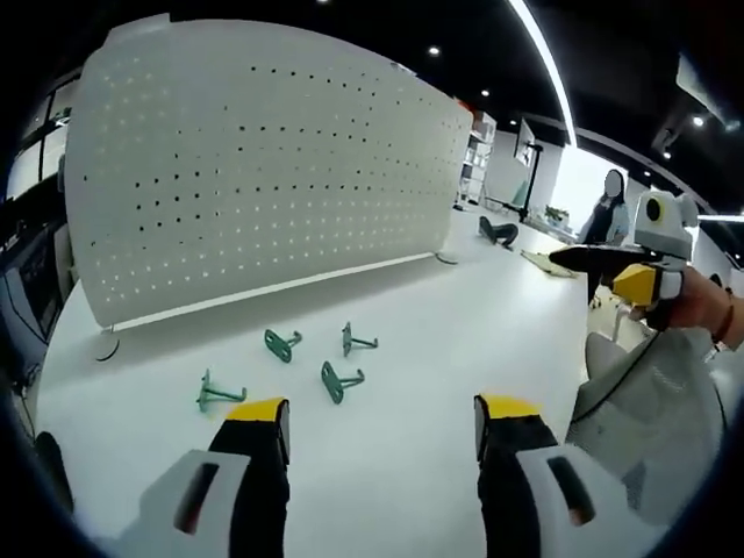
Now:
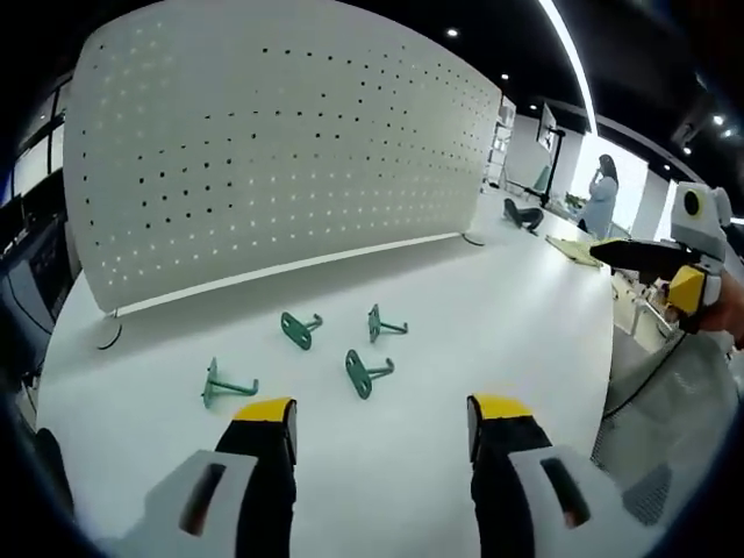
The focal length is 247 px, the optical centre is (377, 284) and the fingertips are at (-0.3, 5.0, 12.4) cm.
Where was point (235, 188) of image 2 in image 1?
[223, 217]
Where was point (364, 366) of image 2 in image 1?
[337, 376]
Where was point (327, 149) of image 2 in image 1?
[305, 180]
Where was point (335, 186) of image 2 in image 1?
[312, 214]
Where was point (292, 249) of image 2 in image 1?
[274, 272]
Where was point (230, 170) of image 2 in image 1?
[219, 200]
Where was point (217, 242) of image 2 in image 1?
[207, 265]
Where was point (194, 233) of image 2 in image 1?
[186, 256]
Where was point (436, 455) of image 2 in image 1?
[415, 461]
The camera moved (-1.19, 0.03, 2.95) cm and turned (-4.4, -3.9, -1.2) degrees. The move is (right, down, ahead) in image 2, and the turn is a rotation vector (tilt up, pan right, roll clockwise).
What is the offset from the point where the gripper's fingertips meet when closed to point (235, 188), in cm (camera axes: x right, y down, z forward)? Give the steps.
Match in image 1: (223, 217)
Lens distortion: too large to triangulate
Depth ≈ 22.3 cm
Right of the camera ≈ -15.7 cm
Down from the camera ≈ -10.5 cm
Offset = (right, down, depth) − fingertips = (-15.7, -10.5, 22.3) − (-0.3, 5.0, 12.4) = (-15.4, -15.5, 9.9) cm
Between the fingers? no
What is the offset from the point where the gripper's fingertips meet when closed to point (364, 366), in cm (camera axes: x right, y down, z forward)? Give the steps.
Match in image 1: (337, 376)
Lens distortion: too large to triangulate
Depth ≈ 21.5 cm
Right of the camera ≈ -1.2 cm
Down from the camera ≈ 7.5 cm
Offset = (right, down, depth) − fingertips = (-1.2, 7.5, 21.5) − (-0.3, 5.0, 12.4) = (-0.9, 2.5, 9.1) cm
Between the fingers? no
